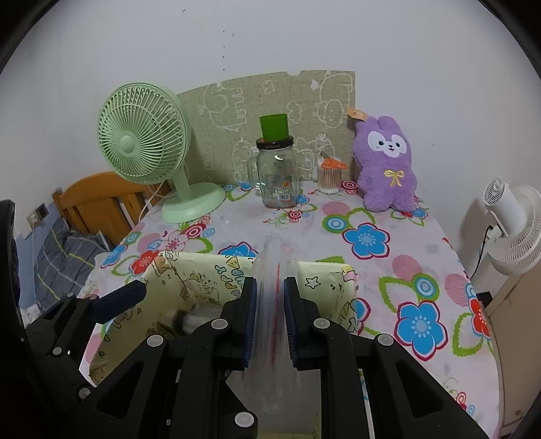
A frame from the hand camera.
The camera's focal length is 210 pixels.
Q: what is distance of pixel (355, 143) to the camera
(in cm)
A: 38.5 centimetres
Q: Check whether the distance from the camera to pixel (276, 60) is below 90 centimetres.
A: yes
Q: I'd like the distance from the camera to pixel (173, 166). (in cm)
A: 35.2 centimetres
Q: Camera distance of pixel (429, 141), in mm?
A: 380 millimetres
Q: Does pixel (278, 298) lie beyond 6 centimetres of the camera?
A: yes
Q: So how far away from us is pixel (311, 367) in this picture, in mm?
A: 67 millimetres
